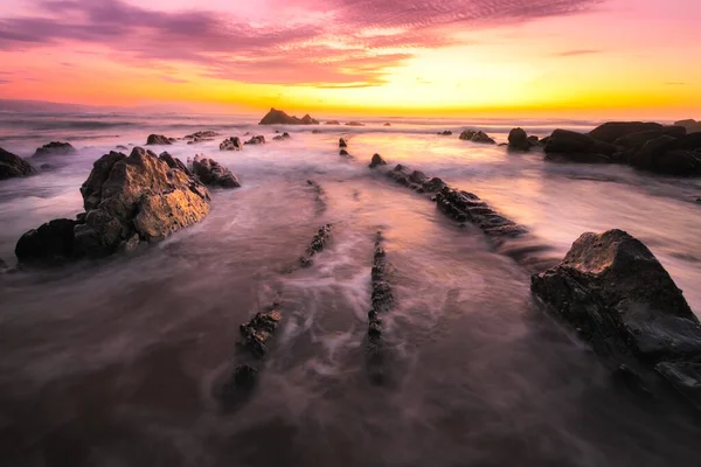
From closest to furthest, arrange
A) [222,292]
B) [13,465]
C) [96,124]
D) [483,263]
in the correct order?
1. [13,465]
2. [222,292]
3. [483,263]
4. [96,124]

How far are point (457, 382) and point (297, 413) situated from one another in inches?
68.0

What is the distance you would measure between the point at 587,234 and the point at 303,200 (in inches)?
344

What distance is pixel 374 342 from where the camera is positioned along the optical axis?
4.38 metres

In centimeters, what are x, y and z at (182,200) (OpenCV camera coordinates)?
(-422, -84, 898)

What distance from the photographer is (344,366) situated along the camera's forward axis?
13.3ft

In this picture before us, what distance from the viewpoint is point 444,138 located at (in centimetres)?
4459

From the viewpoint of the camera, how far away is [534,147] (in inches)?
1165

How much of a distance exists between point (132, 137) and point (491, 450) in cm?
4572

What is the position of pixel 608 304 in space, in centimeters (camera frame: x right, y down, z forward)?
(310, 85, 430)

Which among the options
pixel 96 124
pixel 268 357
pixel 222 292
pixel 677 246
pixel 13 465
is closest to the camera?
pixel 13 465

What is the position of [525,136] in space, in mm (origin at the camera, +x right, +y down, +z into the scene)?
(14443, -8067, 29547)

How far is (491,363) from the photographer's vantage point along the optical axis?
4.16 metres

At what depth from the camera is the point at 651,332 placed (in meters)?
3.90

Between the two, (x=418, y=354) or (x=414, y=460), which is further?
(x=418, y=354)

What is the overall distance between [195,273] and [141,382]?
272cm

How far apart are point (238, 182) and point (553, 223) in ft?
37.2

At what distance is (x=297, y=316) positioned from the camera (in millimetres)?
4949

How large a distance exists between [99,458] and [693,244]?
11746mm

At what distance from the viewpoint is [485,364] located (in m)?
4.14

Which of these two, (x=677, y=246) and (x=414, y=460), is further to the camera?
(x=677, y=246)

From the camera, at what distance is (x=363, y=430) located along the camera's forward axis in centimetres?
330

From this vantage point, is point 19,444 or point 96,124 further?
point 96,124
